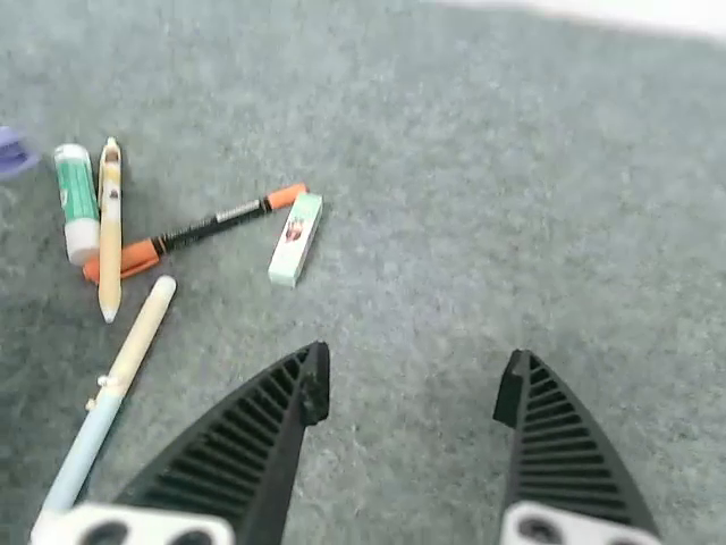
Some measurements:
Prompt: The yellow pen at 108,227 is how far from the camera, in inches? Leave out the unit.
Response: 11.8

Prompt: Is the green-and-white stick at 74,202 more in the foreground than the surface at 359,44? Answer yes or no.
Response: Yes

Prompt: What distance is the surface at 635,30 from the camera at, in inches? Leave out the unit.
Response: 18.2

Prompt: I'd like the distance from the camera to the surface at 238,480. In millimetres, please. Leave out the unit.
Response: 85

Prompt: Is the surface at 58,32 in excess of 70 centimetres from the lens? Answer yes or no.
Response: No

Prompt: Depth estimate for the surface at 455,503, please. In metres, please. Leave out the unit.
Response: 0.255

